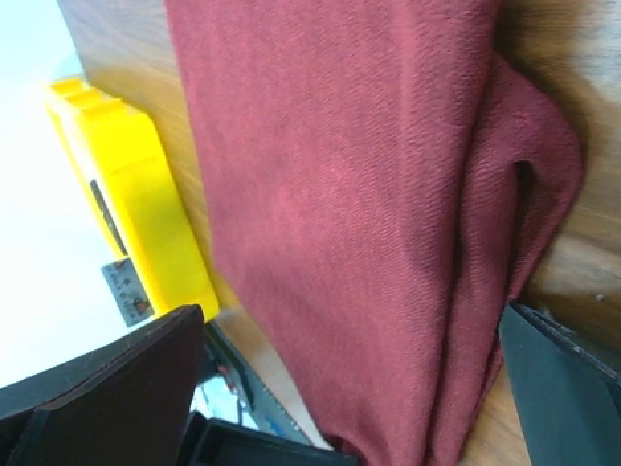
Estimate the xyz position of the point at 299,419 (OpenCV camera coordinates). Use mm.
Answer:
(-9, 167, 463)

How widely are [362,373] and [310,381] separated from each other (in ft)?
0.232

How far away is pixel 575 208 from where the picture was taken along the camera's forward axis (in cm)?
11.4

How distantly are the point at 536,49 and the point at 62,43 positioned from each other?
29.79 inches

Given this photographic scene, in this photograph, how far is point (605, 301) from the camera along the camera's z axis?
0.117 metres

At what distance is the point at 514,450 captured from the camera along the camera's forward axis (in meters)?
0.178

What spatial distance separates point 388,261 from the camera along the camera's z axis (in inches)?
6.59

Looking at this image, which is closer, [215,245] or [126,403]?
[126,403]

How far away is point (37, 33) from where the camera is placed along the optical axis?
0.711 m

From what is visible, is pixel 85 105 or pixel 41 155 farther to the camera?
pixel 41 155

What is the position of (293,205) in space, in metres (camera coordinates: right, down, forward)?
(-0.007, -0.012, 0.234)

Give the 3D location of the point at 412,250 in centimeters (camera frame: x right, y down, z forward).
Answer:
(2.8, 0.5, 14.1)

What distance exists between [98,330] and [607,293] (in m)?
0.914

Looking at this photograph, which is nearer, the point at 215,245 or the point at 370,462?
the point at 370,462

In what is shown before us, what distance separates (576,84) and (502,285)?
55 mm

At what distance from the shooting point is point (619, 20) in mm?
90

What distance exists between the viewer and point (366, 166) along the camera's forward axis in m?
0.170

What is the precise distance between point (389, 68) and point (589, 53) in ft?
0.180

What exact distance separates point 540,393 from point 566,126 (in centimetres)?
5.9

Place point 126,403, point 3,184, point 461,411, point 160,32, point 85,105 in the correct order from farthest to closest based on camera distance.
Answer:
1. point 3,184
2. point 85,105
3. point 160,32
4. point 461,411
5. point 126,403

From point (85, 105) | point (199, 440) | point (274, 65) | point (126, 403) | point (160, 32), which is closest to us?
point (126, 403)

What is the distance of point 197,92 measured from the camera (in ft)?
0.974

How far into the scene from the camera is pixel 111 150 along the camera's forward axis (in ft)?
1.499
